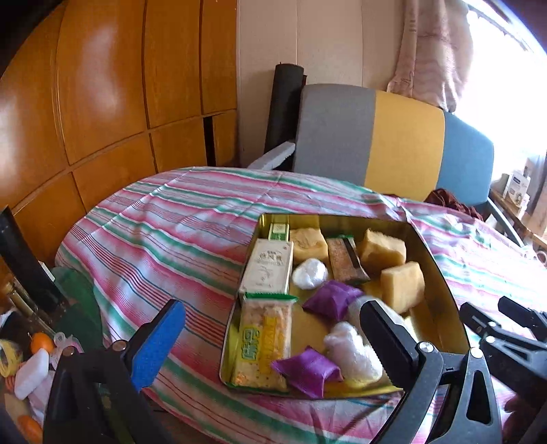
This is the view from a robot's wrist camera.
hey which is further back, point [268, 73] or point [297, 266] Point [268, 73] is further.
hey which is further back, point [318, 218] or point [236, 356] Point [318, 218] is further.
hey which is further back, point [200, 161] or point [120, 300] Point [200, 161] is further.
Is point [304, 66] at less than 200 cm from the camera? Yes
